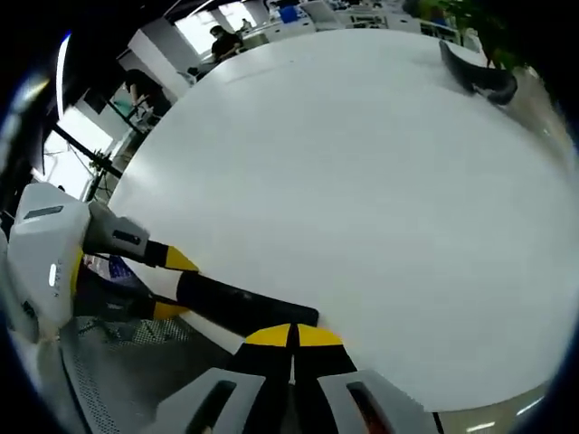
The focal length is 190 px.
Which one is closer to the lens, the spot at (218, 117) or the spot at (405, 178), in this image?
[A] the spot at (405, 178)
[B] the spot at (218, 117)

A

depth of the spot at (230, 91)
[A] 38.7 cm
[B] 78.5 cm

A

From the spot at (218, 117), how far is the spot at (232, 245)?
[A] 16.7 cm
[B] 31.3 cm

B

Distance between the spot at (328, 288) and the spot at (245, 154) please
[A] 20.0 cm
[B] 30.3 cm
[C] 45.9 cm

A

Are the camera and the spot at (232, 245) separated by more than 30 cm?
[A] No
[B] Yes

A

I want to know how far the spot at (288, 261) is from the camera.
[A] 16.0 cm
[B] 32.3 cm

A

